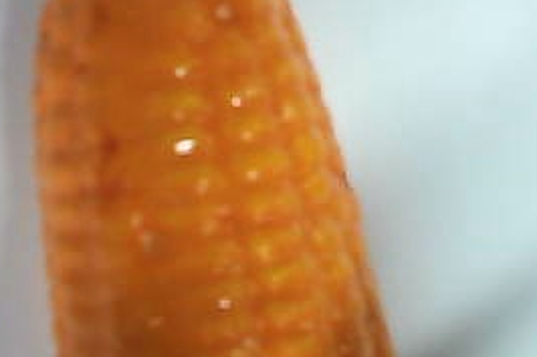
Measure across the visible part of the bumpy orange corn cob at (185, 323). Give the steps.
Physical size ≈ 4.2 cm
Edges: (54, 349), (374, 288)
Size in the image = sqrt((374 - 54)^2 + (349 - 288)^2) = 326 px
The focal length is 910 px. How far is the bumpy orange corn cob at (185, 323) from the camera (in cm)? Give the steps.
Distance from the camera = focal length * physical size / size in the image = 910 * 4.2 / 326 = 11.7 cm
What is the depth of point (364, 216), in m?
0.157
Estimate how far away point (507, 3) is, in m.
0.155
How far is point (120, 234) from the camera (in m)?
0.109
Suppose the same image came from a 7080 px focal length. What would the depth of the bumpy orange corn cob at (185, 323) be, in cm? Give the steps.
Distance from the camera = focal length * physical size / size in the image = 7080 * 4.2 / 326 = 91.2 cm
